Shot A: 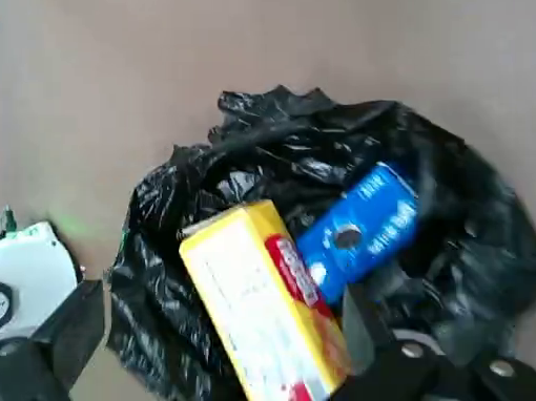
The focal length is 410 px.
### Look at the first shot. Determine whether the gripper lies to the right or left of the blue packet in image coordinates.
left

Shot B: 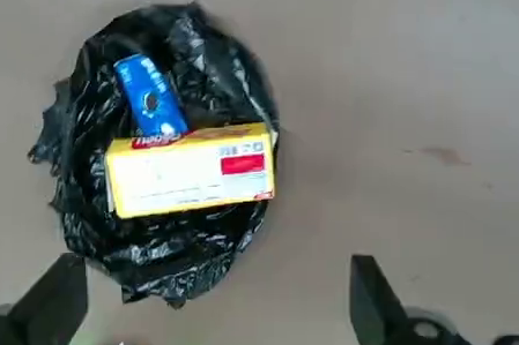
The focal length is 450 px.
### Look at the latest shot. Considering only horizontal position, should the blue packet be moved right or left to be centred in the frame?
right

